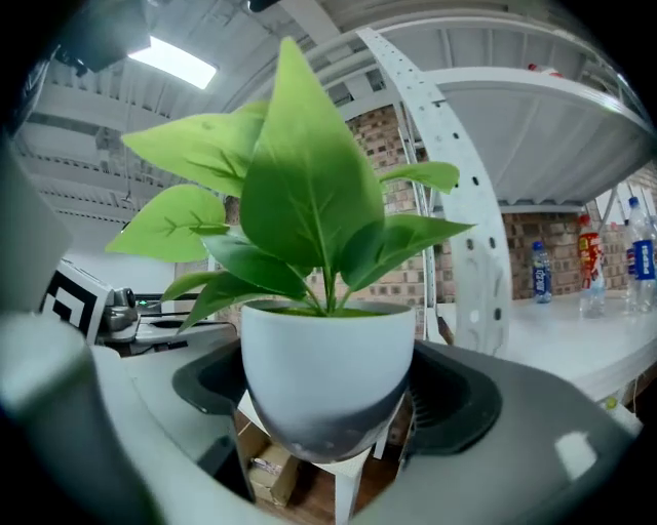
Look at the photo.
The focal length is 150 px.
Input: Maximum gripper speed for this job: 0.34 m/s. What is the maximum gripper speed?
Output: The maximum gripper speed is 0.34 m/s.
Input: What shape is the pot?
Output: The pot is round, with sides that curve in towards the bottom.
Input: How far are the spot at pixel (x=299, y=390) and the round white pot near (x=329, y=367) from each other?
Output: 1.6 cm
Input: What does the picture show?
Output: A green leafy plant in a white pot sits between dark gripper fingers, with metal shelving, plastic bottles and a brick wall behind it.
